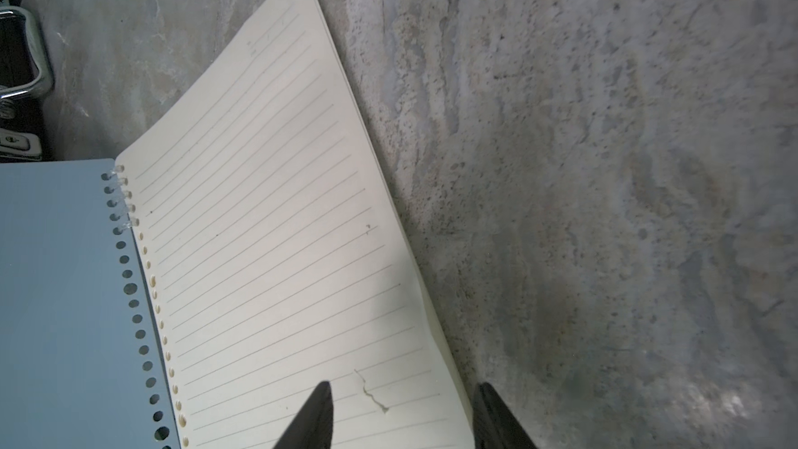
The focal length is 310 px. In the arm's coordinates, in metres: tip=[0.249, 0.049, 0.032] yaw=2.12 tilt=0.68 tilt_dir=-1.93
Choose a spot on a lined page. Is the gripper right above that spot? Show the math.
Lined page: pixel (289, 300)
Going straight down, the gripper lands at: (433, 367)
Offset right in the picture ≈ -0.076 m
Offset up in the picture ≈ 0.018 m
Picture right, in the arm's axes = (cos(yaw), sin(yaw)) = (cos(2.12), sin(2.12)) = (-0.522, 0.853)
Picture up, in the arm's axes = (-sin(yaw), cos(yaw)) = (-0.853, -0.522)
Move = offset right * picture right + offset up * picture up = -0.076 * (-0.522, 0.853) + 0.018 * (-0.853, -0.522) = (0.024, -0.074) m
New position = tip + move = (0.249, 0.049) + (0.024, -0.074) = (0.273, -0.025) m
Length of the move = sqrt(0.024^2 + (-0.074)^2) = 0.078 m
Lined up (within 0.02 m)? 0.078 >= 0.02, so no
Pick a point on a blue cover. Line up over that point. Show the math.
Blue cover: pixel (56, 425)
Going straight down, the gripper lands at: (433, 367)
Offset right in the picture ≈ -0.207 m
Offset up in the picture ≈ -0.051 m
Picture right, in the arm's axes = (cos(yaw), sin(yaw)) = (cos(2.12), sin(2.12)) = (-0.522, 0.853)
Picture up, in the arm's axes = (-sin(yaw), cos(yaw)) = (-0.853, -0.522)
Move = offset right * picture right + offset up * picture up = -0.207 * (-0.522, 0.853) + (-0.051) * (-0.853, -0.522) = (0.152, -0.150) m
New position = tip + move = (0.249, 0.049) + (0.152, -0.150) = (0.401, -0.101) m
Length of the move = sqrt(0.152^2 + (-0.150)^2) = 0.214 m
Lined up before the move (within 0.02 m)? 0.214 >= 0.02, so no
